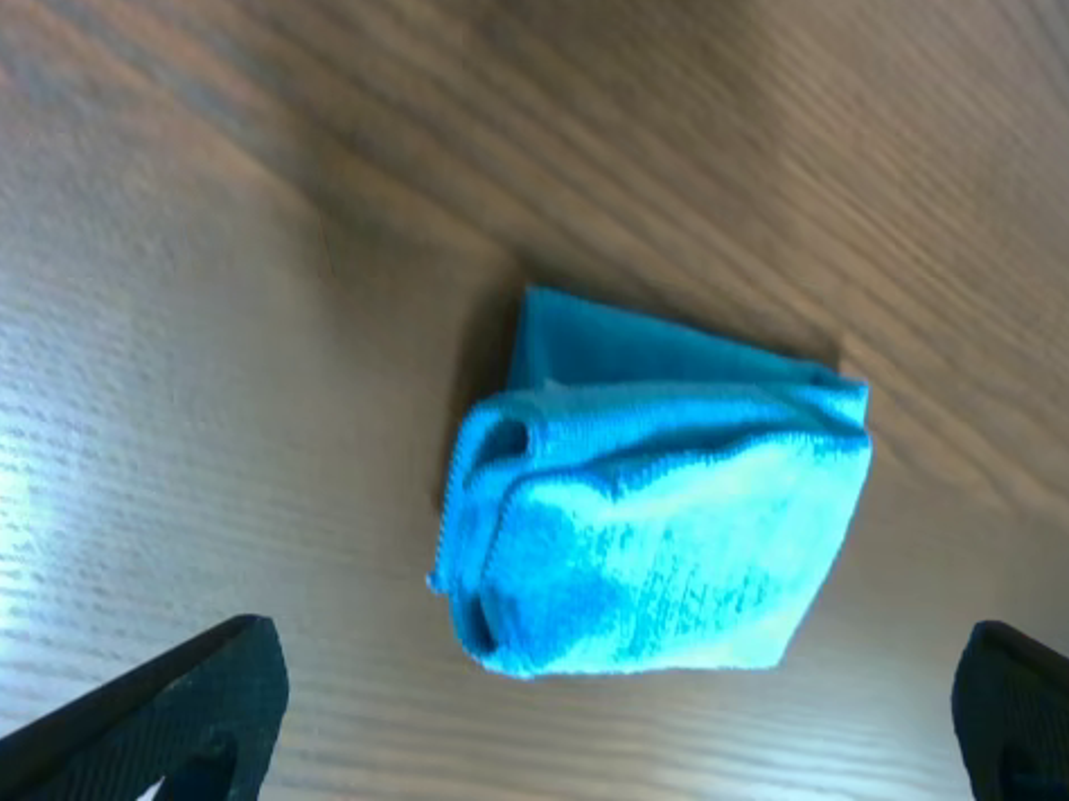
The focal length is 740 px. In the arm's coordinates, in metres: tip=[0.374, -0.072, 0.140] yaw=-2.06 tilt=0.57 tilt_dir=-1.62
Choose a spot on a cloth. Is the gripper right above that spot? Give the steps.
Cloth: at (659, 472)
Spot straight below the gripper: (360, 409)
Error right in the picture ≈ 0.070 m
Error up in the picture ≈ -0.014 m
Picture right, in the arm's axes = (cos(yaw), sin(yaw)) = (cos(-2.06), sin(-2.06)) = (-0.470, -0.883)
Picture up, in the arm's axes = (-sin(yaw), cos(yaw)) = (0.883, -0.470)
Move = error right × picture right + error up × picture up = 0.070 × (-0.470, -0.883) + (-0.014) × (0.883, -0.470) = (-0.045, -0.055) m
Goal = tip + move = (0.374, -0.072) + (-0.045, -0.055) = (0.329, -0.127) m
Length of the move = √((-0.045)² + (-0.055)²) = 0.071 m
Lined up (within 0.02 m)? 0.071 ≥ 0.02, so no
